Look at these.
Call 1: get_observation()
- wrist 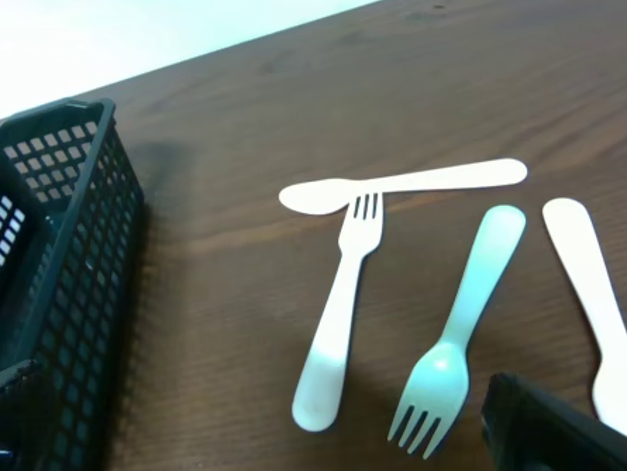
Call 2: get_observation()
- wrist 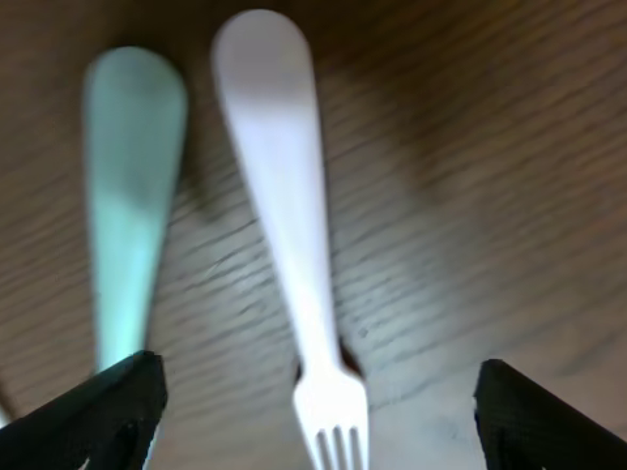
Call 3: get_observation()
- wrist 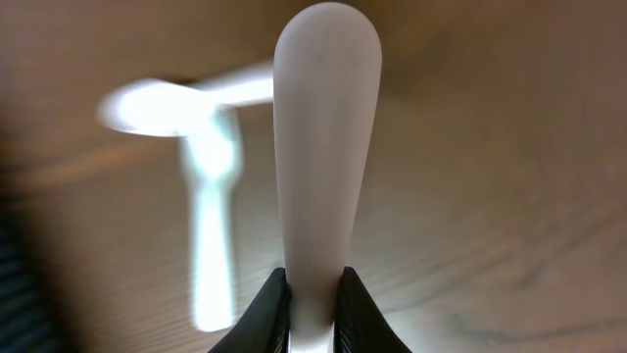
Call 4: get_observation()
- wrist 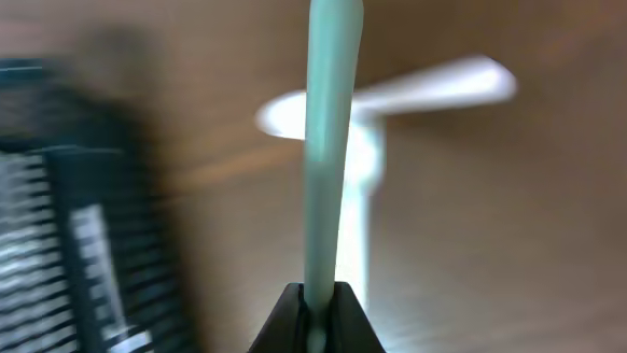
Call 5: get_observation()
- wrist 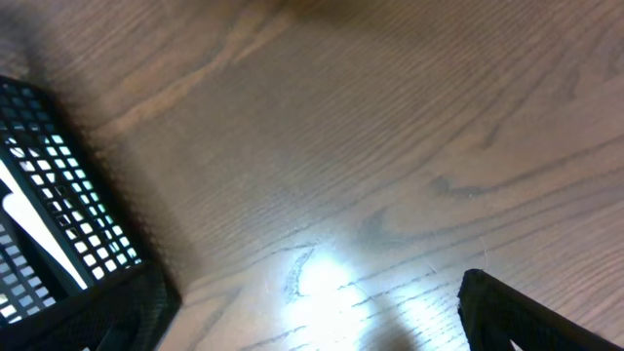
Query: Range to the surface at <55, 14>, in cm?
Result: It's roughly 29.1 centimetres from the lens.
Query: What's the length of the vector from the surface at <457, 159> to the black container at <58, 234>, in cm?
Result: Roughly 32.3 centimetres in a straight line.
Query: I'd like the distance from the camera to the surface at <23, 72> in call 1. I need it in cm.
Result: Depth: 52.3 centimetres.
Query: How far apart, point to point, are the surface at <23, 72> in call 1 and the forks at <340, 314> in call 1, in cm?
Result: Just about 51.4 centimetres.
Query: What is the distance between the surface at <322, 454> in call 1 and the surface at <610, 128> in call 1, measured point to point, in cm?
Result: Looks like 28.2 centimetres.
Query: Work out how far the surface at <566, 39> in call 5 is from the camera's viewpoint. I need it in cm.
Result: 25.6 centimetres or so.
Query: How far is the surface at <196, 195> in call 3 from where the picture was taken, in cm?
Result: 21.7 centimetres from the camera.
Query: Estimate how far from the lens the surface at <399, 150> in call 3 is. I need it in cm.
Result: The camera is 20.4 centimetres from the surface at <399, 150> in call 3.
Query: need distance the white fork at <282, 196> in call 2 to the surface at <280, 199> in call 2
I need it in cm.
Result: 0.1 centimetres
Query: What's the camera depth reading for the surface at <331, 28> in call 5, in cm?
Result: 27.2 centimetres.
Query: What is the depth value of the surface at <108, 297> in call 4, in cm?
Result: 27.9 centimetres from the camera.
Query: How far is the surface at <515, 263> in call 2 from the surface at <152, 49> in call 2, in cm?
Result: About 11.6 centimetres, straight-line.
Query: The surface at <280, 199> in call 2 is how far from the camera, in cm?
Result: Around 11.7 centimetres.
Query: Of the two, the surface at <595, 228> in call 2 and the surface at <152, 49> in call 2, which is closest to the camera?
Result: The surface at <152, 49> in call 2 is closer.
